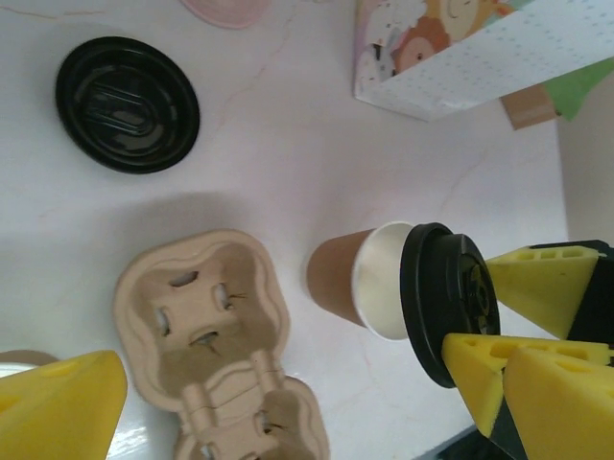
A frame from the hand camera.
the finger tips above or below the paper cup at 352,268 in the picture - Below.
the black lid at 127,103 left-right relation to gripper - Left.
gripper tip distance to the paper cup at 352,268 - 16.3 cm.
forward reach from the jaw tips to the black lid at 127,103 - 20.1 cm.
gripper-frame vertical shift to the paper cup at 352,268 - Down by 6.2 cm.
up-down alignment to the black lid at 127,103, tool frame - Up by 3.9 cm.
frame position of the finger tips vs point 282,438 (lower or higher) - Higher.
